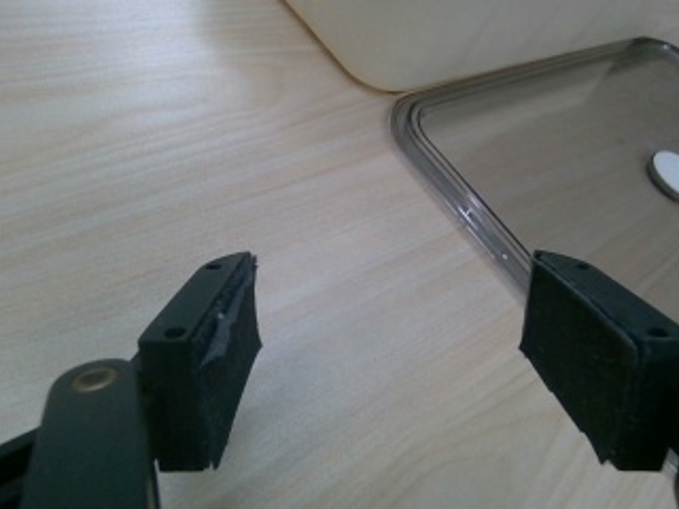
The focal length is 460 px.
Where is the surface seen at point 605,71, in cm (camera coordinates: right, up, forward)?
(18.3, 12.6, 31.1)

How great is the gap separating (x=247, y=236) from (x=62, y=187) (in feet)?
0.205

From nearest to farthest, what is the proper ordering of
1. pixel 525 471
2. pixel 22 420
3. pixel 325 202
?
pixel 22 420, pixel 525 471, pixel 325 202

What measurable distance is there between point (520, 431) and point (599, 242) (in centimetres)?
10.7

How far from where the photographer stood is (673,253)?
223mm

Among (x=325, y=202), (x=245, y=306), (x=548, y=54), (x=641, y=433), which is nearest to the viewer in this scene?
(x=641, y=433)

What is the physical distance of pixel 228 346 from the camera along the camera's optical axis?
0.079 m

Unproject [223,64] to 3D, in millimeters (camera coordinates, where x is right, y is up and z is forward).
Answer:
(-52, 85, 206)

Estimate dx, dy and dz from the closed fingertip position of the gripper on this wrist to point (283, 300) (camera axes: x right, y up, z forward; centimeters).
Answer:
(-3.0, -0.8, 4.1)

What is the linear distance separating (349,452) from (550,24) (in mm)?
245

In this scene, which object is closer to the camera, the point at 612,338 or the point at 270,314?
the point at 612,338

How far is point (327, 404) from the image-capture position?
14.0 cm

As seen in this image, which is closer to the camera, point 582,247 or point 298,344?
point 298,344

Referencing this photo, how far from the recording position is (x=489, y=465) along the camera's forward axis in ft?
0.468

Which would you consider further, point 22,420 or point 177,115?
point 177,115

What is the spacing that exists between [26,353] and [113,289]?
2.8 centimetres

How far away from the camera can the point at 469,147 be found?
22.3 cm

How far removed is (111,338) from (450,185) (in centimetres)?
14.7

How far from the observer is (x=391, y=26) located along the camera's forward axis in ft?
0.629

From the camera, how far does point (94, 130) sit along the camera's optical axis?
6.67 inches

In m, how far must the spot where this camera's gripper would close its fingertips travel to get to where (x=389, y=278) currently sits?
0.057

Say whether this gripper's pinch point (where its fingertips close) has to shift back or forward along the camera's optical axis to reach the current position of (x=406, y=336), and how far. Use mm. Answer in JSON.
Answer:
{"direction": "forward", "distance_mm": 46}

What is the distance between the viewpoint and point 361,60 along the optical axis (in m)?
0.211

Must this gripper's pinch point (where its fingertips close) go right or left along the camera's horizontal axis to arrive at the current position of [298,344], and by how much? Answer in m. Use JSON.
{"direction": "left", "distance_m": 0.024}

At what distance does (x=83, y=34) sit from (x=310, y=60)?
0.098 metres

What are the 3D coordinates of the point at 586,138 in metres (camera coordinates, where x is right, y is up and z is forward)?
(0.140, 0.065, 0.257)

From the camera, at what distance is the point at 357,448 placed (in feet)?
0.443
